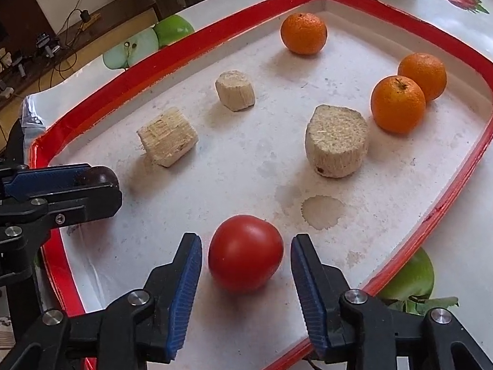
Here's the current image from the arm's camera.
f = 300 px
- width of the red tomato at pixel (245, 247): 1 inch
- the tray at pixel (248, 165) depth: 7 inches
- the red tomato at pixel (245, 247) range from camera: 4 inches
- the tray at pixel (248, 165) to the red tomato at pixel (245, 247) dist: 3 inches
